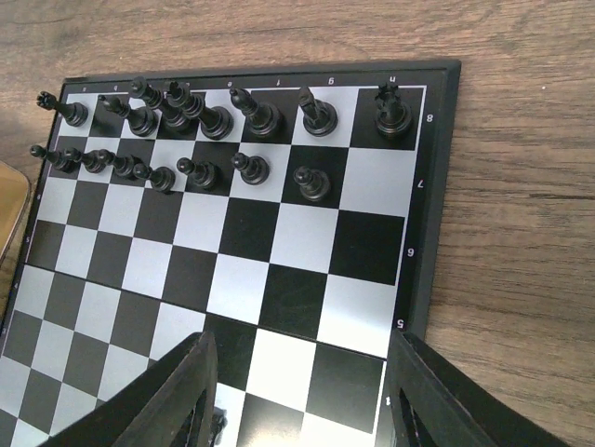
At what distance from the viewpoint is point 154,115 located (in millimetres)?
232

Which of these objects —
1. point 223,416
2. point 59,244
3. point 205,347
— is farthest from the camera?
point 59,244

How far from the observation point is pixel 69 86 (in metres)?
0.274

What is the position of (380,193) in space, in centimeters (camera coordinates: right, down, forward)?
(4.0, -1.4, 17.2)

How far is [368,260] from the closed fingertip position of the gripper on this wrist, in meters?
0.082

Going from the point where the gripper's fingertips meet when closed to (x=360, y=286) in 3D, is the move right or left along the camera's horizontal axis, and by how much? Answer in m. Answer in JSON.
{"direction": "right", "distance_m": 0.028}

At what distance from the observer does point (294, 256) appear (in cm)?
18.2

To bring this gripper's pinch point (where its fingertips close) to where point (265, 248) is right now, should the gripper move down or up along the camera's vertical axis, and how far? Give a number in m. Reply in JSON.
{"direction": "up", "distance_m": 0.022}

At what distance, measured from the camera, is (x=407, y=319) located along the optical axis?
6.24 inches

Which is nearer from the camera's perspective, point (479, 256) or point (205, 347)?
point (205, 347)

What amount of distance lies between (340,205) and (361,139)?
1.36 inches

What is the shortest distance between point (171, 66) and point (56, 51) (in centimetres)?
13.7

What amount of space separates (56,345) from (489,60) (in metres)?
0.303

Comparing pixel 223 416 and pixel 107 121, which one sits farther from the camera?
pixel 107 121

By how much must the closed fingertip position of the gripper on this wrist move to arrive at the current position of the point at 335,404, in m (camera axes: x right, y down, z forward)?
(0.016, 0.048, 0.068)

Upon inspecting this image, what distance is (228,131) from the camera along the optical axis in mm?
207

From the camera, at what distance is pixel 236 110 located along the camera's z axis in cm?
21.0

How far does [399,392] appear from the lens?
0.293 ft

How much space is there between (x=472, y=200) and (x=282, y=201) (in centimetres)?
9.3

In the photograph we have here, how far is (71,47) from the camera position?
30.7 cm

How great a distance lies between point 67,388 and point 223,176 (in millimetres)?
164

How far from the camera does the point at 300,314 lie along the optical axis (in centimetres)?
17.6

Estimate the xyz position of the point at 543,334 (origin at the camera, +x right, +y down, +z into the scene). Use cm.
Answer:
(10.5, 4.7, 15.3)

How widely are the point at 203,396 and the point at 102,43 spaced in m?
0.310

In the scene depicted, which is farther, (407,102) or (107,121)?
(107,121)

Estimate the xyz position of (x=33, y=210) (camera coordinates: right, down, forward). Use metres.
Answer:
(-0.192, -0.009, 0.263)

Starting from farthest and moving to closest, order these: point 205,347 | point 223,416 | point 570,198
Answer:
point 223,416 > point 570,198 > point 205,347
